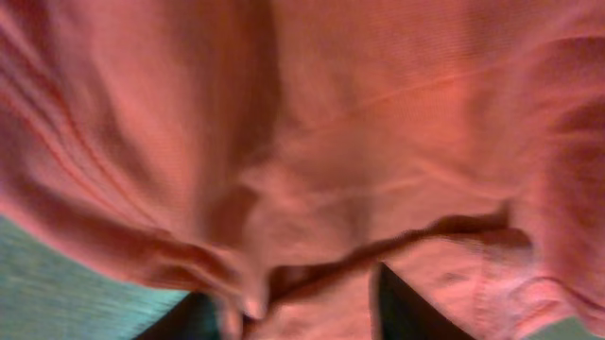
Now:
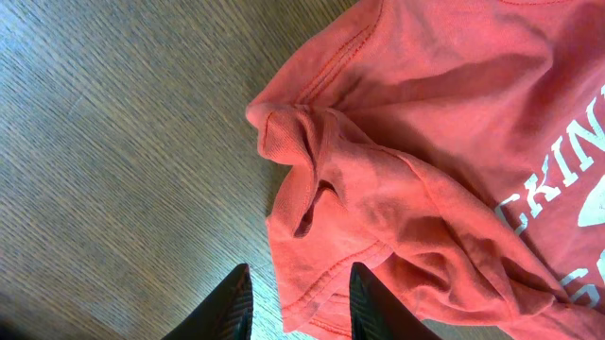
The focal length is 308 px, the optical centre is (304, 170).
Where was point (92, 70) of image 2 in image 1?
out of view
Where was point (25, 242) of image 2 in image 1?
out of view
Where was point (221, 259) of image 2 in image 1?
out of view
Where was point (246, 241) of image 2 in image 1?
out of view
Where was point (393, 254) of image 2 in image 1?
out of view
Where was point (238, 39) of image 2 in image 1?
out of view
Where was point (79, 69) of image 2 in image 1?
out of view
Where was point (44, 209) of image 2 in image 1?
out of view
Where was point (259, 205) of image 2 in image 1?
out of view
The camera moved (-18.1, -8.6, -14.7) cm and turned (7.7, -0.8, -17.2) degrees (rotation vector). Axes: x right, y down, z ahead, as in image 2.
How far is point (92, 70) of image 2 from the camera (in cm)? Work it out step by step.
Match in image 1: out of view, so can't triangulate
Estimated depth ≈ 14.3 cm
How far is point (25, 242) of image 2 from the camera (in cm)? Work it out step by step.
Match in image 1: out of view, so can't triangulate
Estimated depth ≈ 16.4 cm
